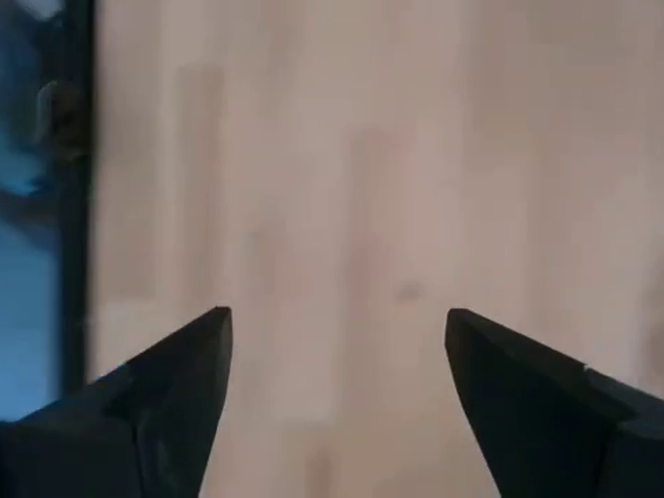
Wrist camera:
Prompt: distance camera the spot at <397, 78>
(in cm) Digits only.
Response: 34.2

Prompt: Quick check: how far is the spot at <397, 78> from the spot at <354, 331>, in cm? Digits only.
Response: 19.4

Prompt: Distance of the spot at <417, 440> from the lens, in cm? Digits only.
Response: 34.2

